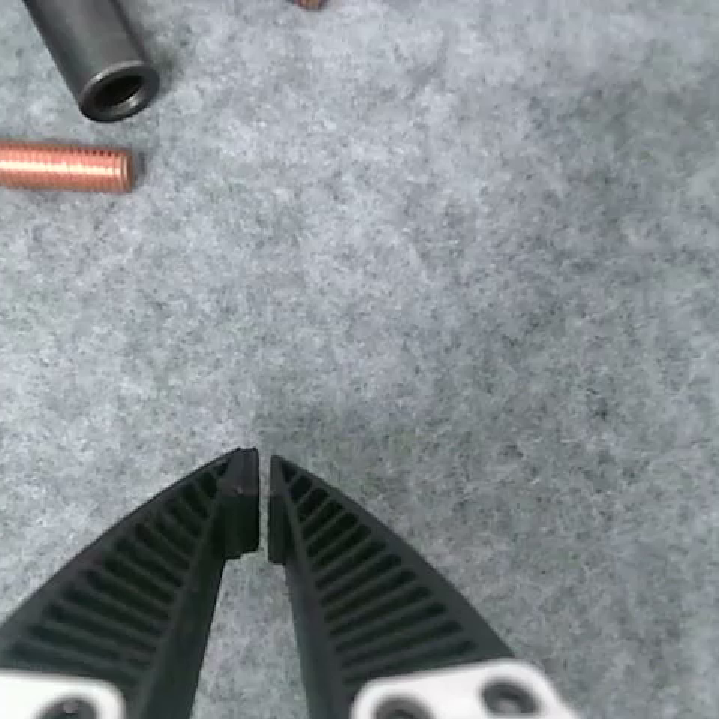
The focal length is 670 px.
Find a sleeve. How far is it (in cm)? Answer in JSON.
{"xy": [95, 57], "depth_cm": 13.3}
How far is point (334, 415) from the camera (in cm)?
14.0
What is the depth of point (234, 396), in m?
0.141
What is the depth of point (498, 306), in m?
0.143
